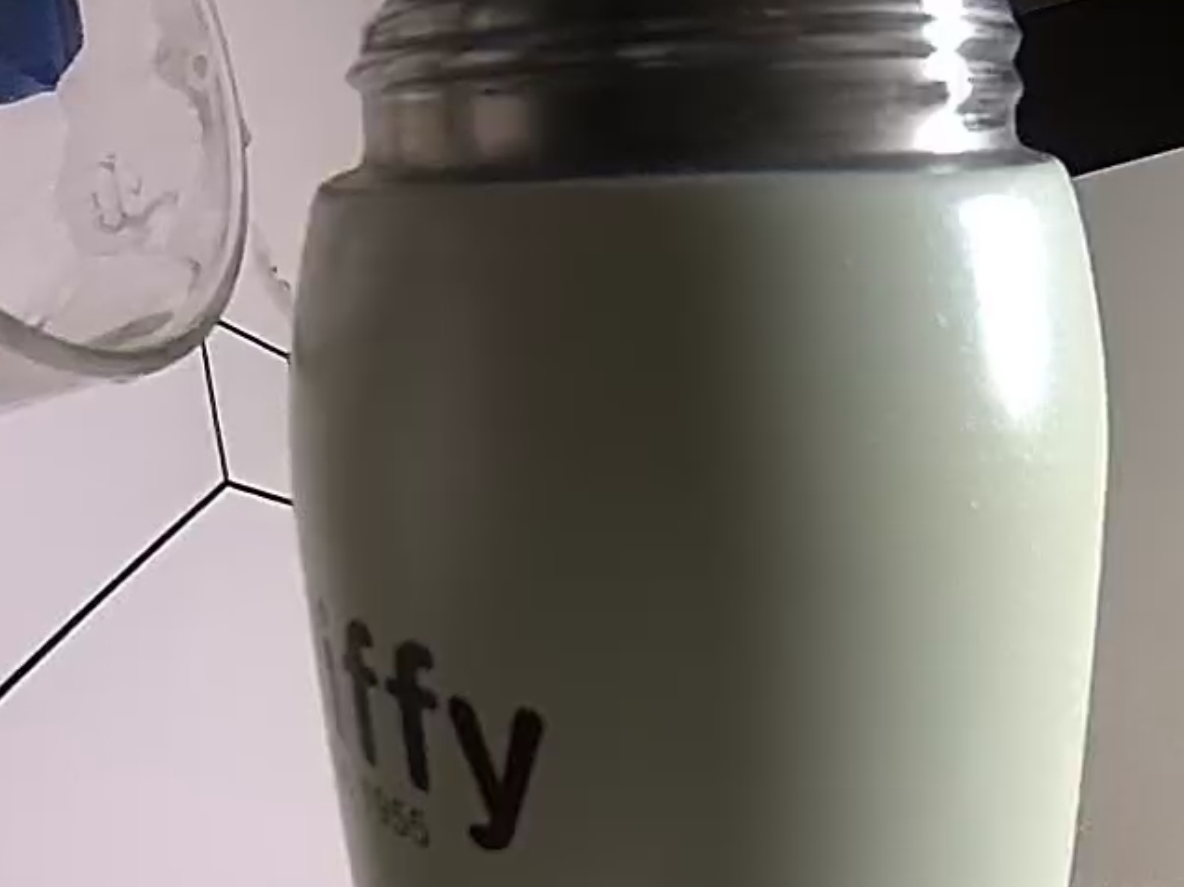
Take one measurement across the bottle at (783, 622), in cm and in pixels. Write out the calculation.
True size ≈ 5.3 cm
Edge pixels: (311, 622), (1095, 622)
Size in pixels = 1095 - 311 = 784 px
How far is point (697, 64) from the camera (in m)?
0.072
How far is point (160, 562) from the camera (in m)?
0.254
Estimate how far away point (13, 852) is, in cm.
19.0
